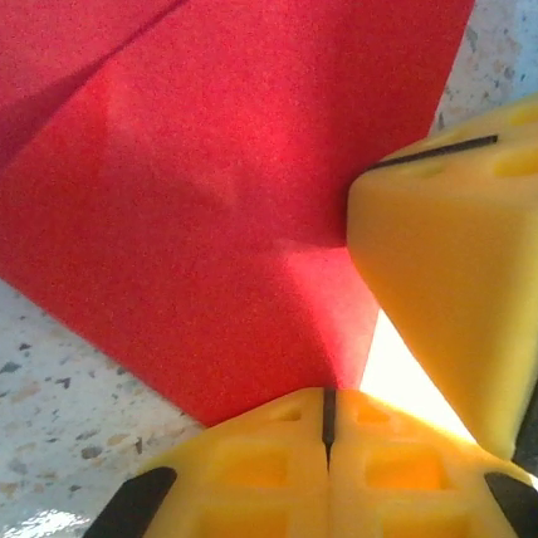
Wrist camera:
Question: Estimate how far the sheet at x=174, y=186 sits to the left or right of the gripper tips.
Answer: Left by 2.0 centimetres.

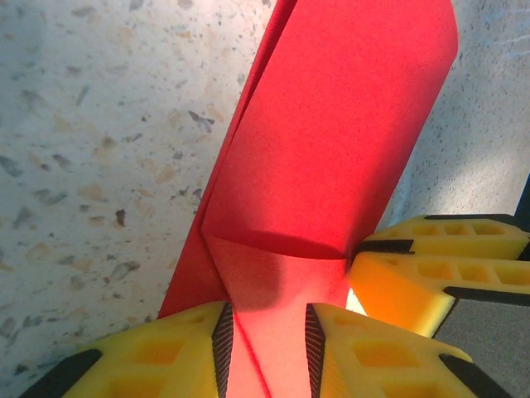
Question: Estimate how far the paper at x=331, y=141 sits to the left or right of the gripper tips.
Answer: Right by 2.0 centimetres.

